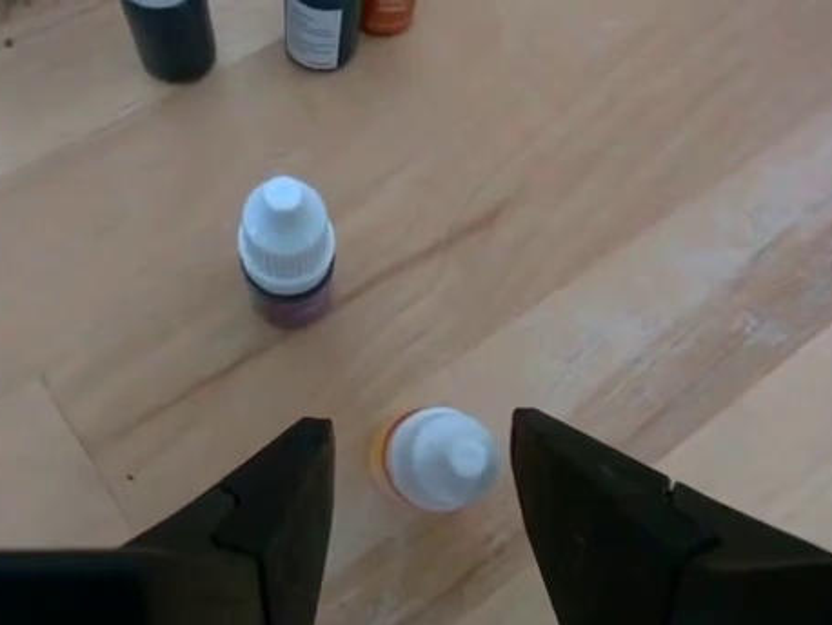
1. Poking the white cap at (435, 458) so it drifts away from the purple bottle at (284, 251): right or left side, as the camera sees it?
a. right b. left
b
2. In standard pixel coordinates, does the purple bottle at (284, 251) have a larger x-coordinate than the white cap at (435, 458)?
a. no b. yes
a
